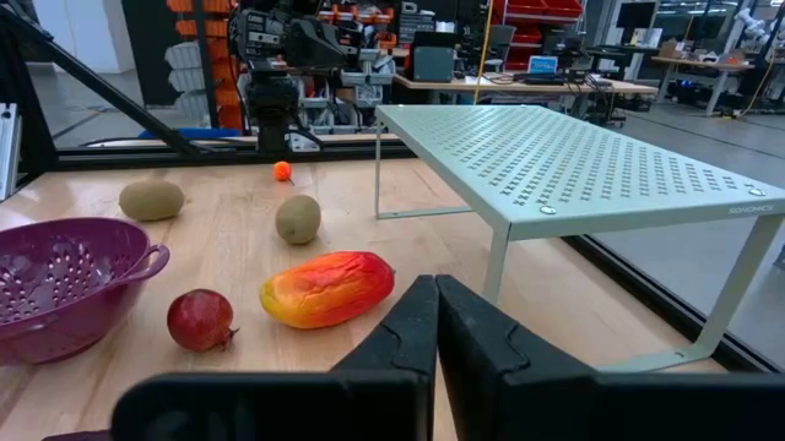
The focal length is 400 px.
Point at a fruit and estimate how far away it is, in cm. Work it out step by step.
Pixel: (331, 288)
Opposite edges: (271, 314), (387, 265)
Apparent span = sqrt((387 - 271)^2 + (314 - 265)^2) = 126 px
Actual span: about 11.2 cm
Depth = focal length * actual span / apparent span = 400 * 11.2 / 126 = 35.6 cm
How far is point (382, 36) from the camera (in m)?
2.314
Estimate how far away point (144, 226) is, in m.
0.504
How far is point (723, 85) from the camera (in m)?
4.747
